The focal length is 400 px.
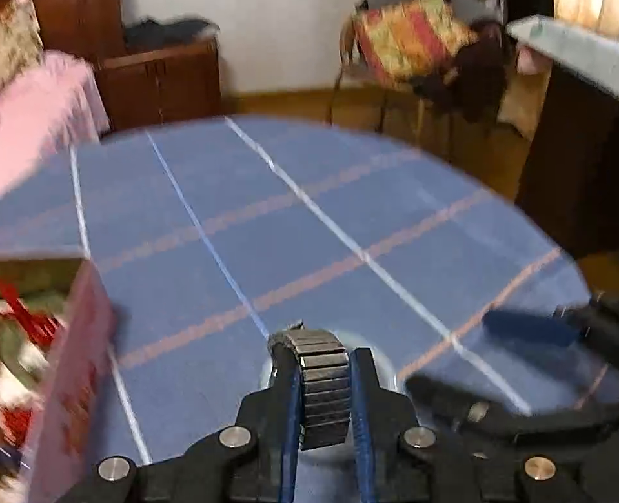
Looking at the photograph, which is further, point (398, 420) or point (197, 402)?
point (197, 402)

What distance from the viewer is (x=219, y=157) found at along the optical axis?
1.259 feet

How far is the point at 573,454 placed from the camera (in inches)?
3.78

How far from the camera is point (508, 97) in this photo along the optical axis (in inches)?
79.07

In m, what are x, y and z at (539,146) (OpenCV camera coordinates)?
(0.765, -0.354, 1.140)

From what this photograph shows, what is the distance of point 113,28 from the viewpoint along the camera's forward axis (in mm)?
1364

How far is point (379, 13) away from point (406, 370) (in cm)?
154.1

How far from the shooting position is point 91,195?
0.329 metres

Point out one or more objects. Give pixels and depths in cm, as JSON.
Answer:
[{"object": "pink jewelry tin", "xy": [73, 362], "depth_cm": 17.1}, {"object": "metal watch", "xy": [323, 381], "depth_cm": 11.2}]

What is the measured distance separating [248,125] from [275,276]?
9.29 inches

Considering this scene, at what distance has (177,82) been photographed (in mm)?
1503

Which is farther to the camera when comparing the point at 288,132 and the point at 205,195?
the point at 288,132

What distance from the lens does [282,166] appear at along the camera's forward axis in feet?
1.225

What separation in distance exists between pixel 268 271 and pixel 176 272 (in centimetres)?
6.6

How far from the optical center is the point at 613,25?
1231mm

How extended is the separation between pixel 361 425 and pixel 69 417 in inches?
6.00

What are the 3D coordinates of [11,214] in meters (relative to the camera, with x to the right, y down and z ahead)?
(-0.287, -0.037, 0.302)

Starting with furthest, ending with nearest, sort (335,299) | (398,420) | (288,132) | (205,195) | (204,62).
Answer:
(204,62) > (288,132) > (205,195) > (335,299) > (398,420)
